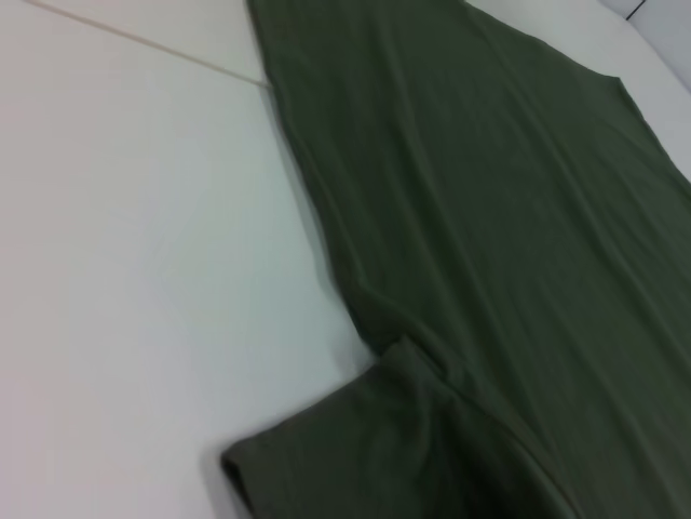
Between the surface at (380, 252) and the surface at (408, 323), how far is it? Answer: 0.05 metres
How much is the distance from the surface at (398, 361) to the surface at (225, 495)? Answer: 0.09 metres
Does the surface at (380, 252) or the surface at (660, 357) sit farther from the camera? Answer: the surface at (660, 357)
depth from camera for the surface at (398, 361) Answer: 0.26 metres
